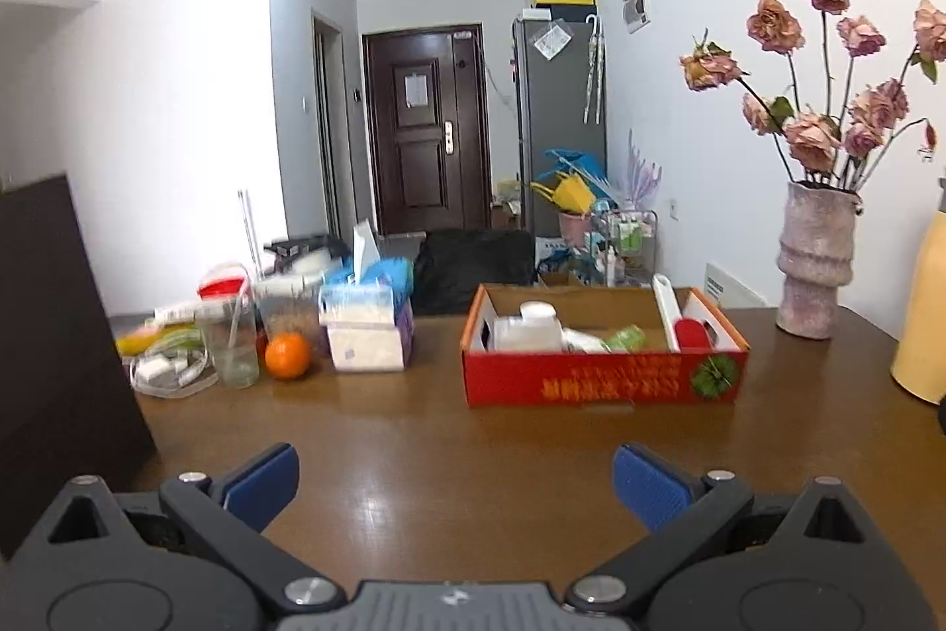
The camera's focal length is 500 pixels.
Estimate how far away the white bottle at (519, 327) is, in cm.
61.9
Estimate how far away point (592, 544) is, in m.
0.351
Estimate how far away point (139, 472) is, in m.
0.447
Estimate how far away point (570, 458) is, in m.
0.454
